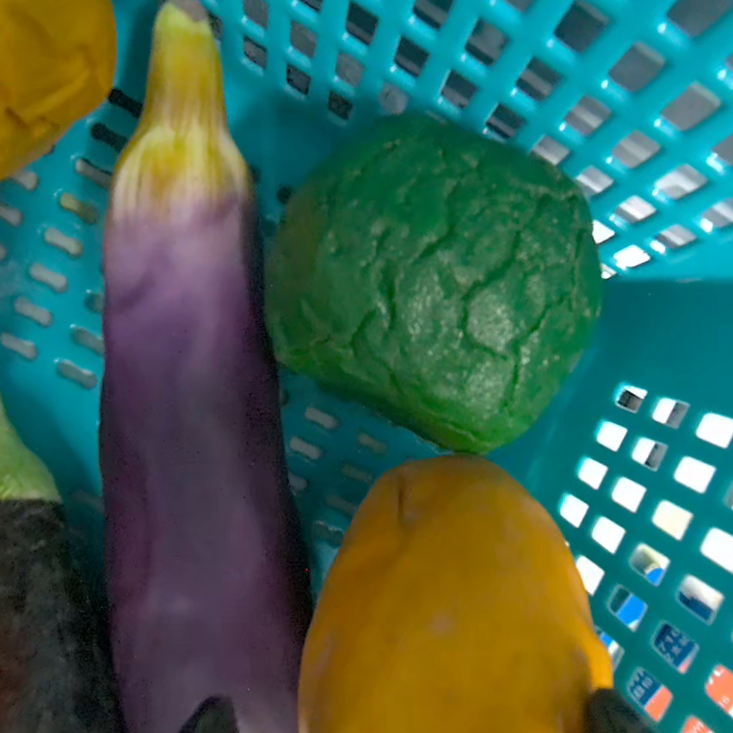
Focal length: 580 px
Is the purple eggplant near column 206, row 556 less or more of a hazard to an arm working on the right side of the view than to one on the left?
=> less
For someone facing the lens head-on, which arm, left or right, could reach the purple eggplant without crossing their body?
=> right
